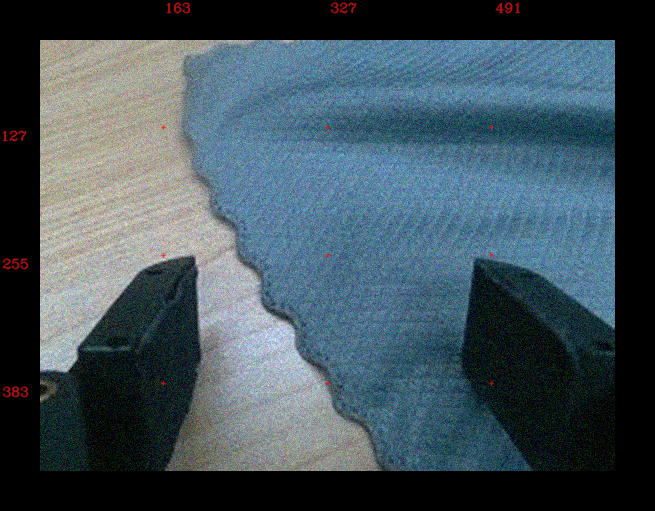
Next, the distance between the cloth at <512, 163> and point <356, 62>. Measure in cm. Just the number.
5.6
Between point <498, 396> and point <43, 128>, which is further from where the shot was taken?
point <43, 128>
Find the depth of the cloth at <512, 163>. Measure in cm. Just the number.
13.9
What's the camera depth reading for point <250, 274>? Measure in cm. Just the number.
11.7
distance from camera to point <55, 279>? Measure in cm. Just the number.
11.1
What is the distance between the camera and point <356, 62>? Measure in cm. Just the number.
15.8
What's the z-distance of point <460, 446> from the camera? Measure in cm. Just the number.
9.5
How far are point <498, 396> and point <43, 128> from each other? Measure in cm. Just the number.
13.1
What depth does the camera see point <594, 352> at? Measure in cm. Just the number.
6.5
